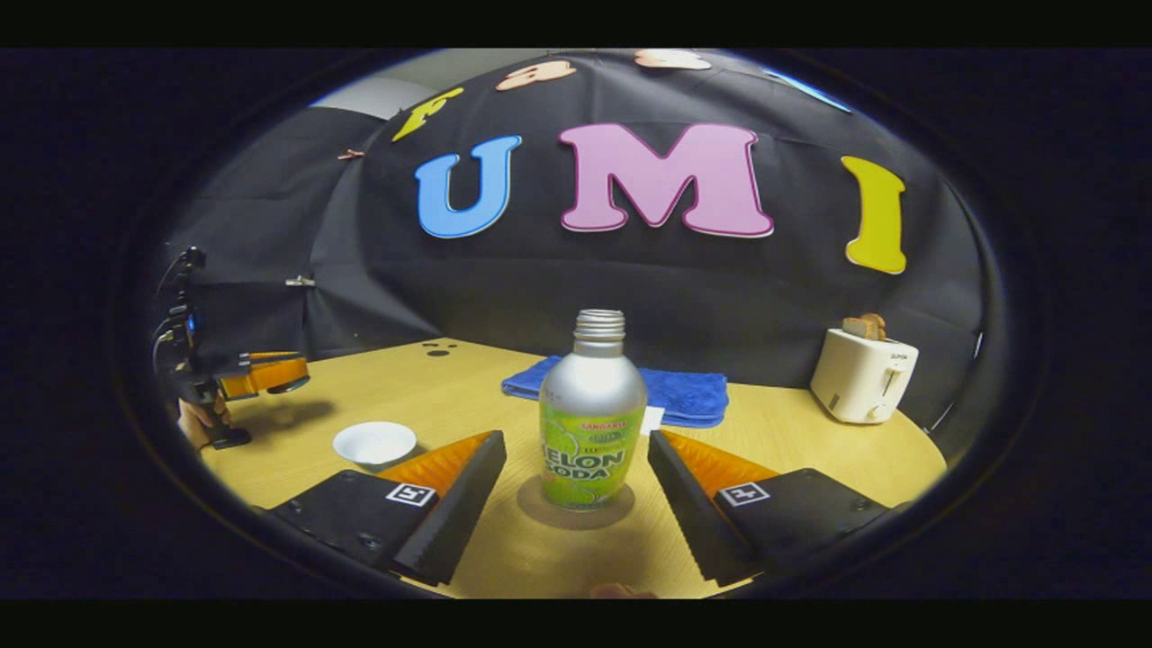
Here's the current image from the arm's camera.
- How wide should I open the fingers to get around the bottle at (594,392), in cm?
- around 6.1 centimeters
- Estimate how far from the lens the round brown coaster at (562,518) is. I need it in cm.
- around 18.2 centimeters
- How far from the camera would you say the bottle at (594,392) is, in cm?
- around 15.1 centimeters
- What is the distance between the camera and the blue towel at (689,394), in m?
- around 0.389 meters
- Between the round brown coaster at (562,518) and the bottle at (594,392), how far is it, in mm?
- around 136 millimeters
